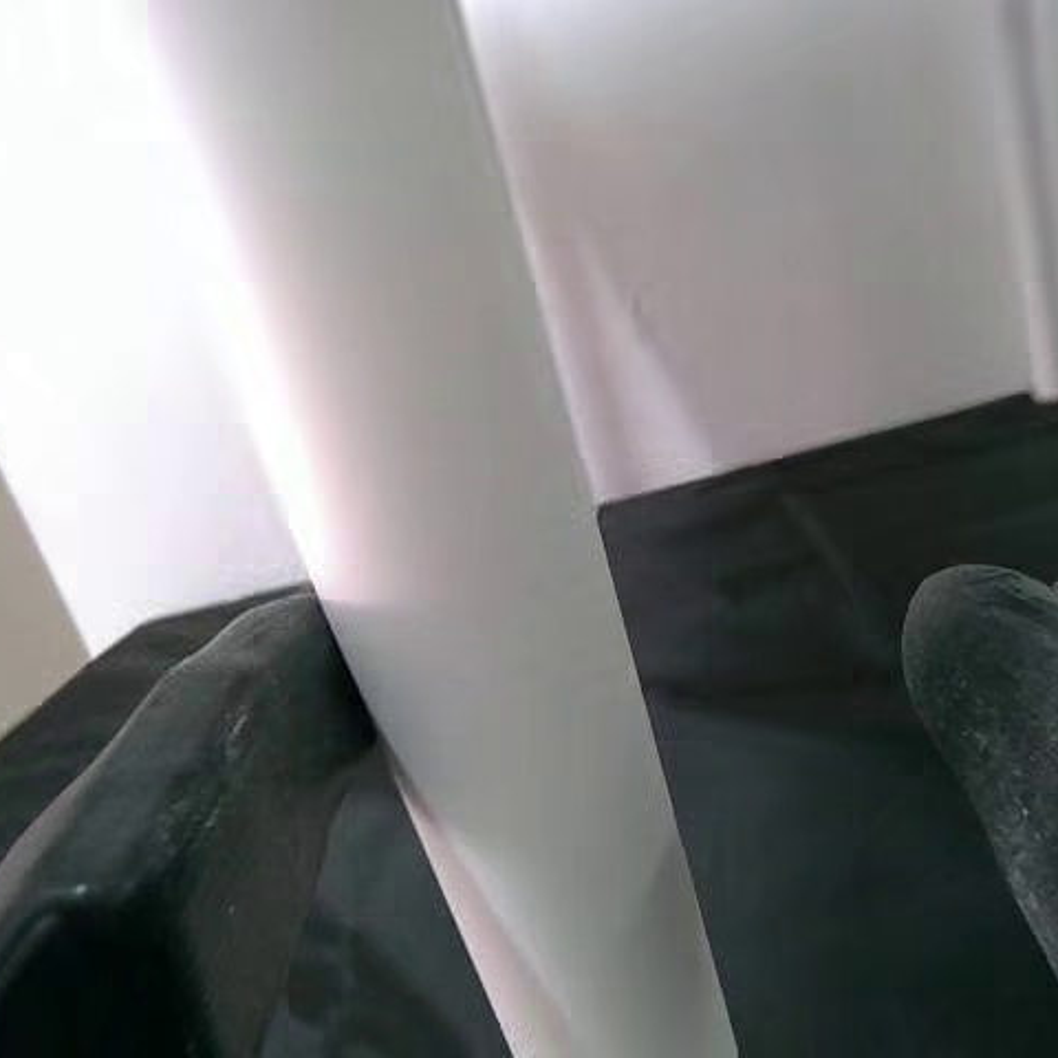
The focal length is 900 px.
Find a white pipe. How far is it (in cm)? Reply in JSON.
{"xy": [397, 373], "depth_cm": 7.3}
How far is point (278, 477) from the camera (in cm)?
8.0
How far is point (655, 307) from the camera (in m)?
0.629
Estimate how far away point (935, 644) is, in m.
0.093
